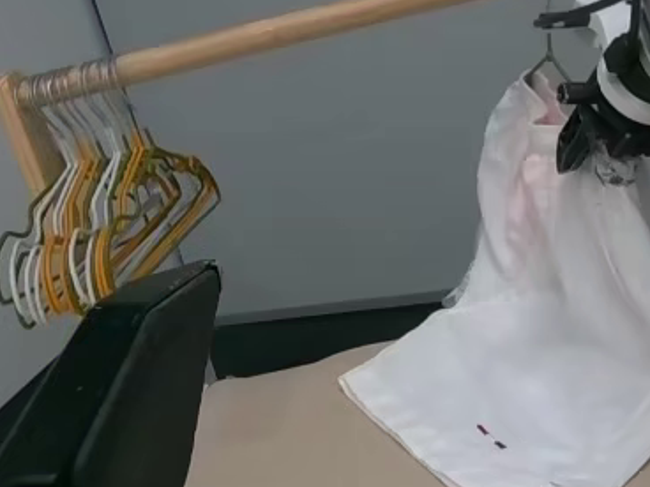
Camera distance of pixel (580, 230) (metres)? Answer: 0.532 metres.
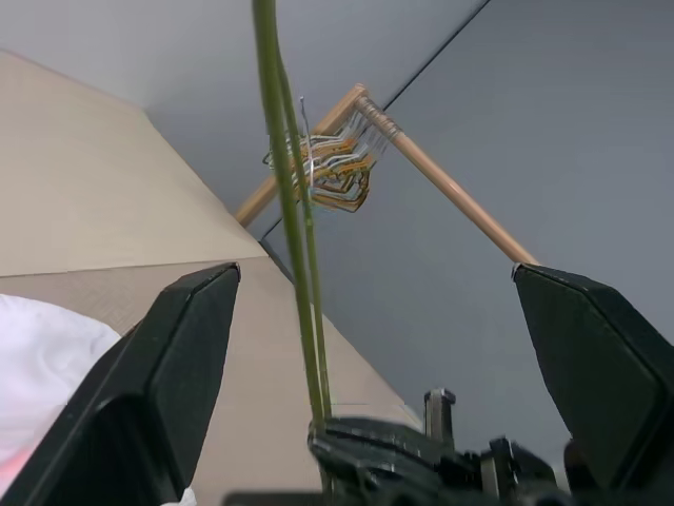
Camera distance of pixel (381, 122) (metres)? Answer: 0.713 metres.
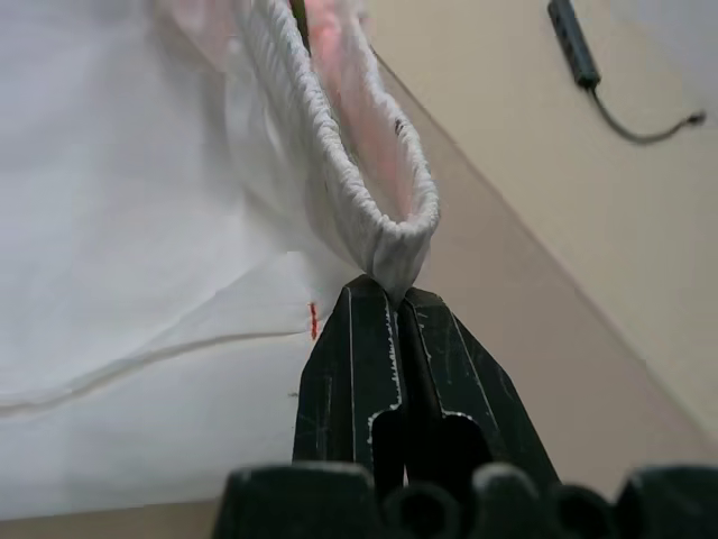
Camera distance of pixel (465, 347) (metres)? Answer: 0.069 metres.
